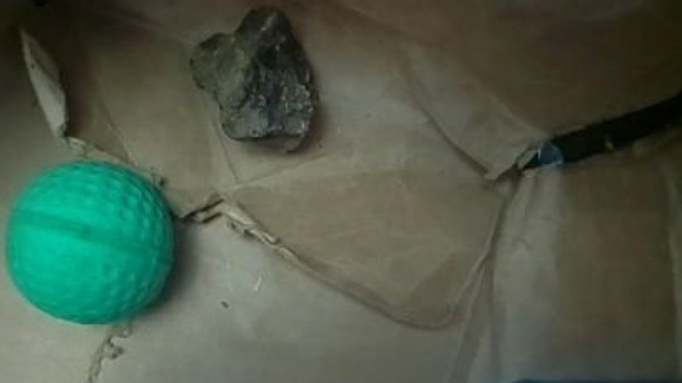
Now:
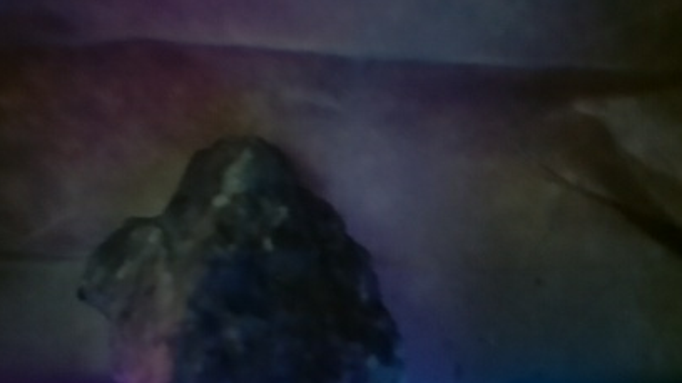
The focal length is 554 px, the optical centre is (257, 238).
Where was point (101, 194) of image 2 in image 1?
[198, 6]
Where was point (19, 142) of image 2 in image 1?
out of view
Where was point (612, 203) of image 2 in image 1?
[409, 91]
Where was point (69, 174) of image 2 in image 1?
out of view
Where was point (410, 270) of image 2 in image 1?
[316, 89]
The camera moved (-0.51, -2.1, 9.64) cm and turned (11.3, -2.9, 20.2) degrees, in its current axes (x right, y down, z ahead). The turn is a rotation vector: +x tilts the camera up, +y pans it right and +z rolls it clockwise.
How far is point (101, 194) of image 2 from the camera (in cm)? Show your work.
Match in image 1: (198, 6)
Lens distortion: small
Without the rotation = (198, 6) rotated by (-11.3, 2.9, -20.2) degrees = (175, 152)
Shift in x = 175 − 101 = 74 px
Pixels from centre = 175 − 257 = -82 px
Depth = (focal length × move right − pixels from centre × move ahead) / shift = (554 × (-0.51) − (-82) × 9.64) / 74 = (-282.54 − (-790.48)) / 74 = 507.94 / 74 = 6.9 cm
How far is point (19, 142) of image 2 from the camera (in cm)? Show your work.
Match in image 1: out of view, so can't triangulate
Depth by eye ≈ 6.9 cm
